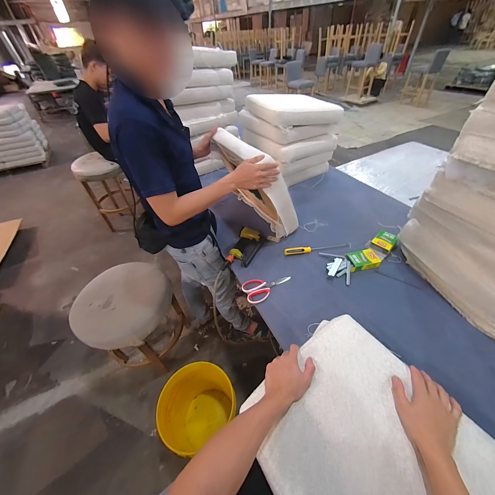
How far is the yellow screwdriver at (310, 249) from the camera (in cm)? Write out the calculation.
Edge pixels: (283, 252), (350, 245)
Physical size across the view ≈ 29.4 cm
Size in pixels = √((350 - 283)² + (252 - 245)²) = 67 px
Focal length ≈ 220 px
Depth = focal length × physical size / size in pixels = 220 × 29.4 / 67 = 96.5 cm
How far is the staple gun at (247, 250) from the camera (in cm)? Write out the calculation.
Edge pixels: (255, 231), (230, 264)
Physical size across the view ≈ 18.4 cm
Size in pixels = √((255 - 230)² + (264 - 231)²) = 41 px
Depth = focal length × physical size / size in pixels = 220 × 18.4 / 41 = 98.7 cm
